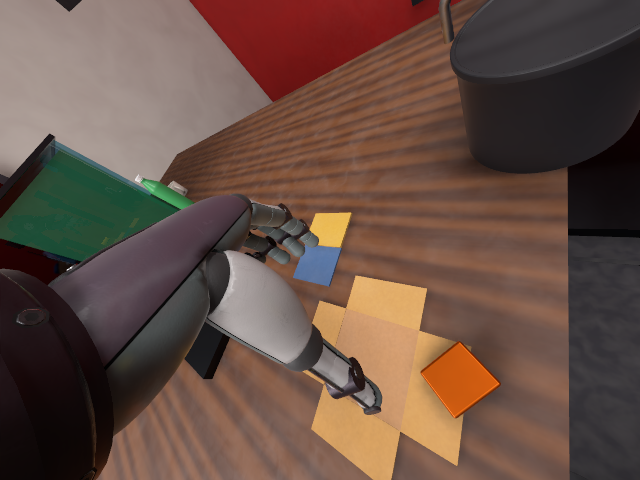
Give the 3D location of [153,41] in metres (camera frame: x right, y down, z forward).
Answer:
(-1.729, -2.061, 2.346)

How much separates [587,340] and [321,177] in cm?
105.3

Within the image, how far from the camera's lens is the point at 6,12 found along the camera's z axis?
5.502 ft

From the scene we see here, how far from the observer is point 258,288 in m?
0.082

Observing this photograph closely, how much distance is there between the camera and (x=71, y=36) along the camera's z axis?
1923 millimetres

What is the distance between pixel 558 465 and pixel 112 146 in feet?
10.282

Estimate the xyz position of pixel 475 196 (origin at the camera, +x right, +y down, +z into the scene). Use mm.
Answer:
(241, -67, 351)

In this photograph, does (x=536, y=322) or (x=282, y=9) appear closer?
(x=536, y=322)

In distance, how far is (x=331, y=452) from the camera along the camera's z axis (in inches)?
12.17

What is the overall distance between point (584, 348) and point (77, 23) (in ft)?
12.815

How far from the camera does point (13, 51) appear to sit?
171.0 cm

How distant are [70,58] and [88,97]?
0.968 ft

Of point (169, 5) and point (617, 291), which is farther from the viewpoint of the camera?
point (169, 5)

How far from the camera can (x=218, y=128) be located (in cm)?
290.1

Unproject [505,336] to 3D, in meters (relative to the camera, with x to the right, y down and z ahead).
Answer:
(0.214, 0.111, 0.261)

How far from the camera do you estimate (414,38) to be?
25.33 inches

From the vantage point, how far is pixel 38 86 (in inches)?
71.13

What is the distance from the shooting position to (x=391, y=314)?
0.340m

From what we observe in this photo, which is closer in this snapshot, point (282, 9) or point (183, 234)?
point (183, 234)

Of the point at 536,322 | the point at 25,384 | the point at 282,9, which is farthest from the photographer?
the point at 282,9

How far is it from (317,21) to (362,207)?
2.896m

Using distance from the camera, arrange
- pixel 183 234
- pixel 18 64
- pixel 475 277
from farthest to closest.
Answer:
pixel 18 64 > pixel 475 277 > pixel 183 234

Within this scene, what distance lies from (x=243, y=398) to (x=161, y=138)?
291.3cm
